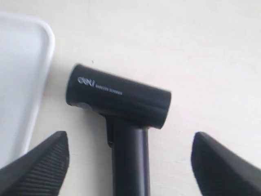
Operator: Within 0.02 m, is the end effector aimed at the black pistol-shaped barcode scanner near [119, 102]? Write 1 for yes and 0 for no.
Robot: 1
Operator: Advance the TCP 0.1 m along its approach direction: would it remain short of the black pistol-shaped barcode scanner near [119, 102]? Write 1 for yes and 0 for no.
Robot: 0
